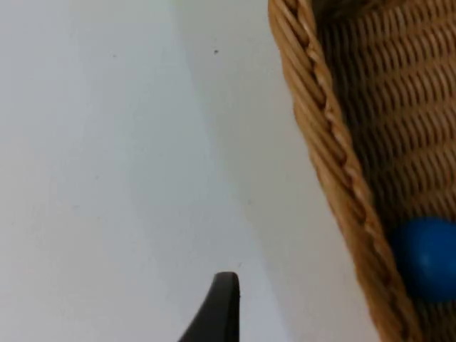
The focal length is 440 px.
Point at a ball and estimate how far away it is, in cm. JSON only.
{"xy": [426, 257], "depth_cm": 20.4}
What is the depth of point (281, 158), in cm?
23.4
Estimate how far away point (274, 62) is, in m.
0.237
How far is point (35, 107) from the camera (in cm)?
21.2
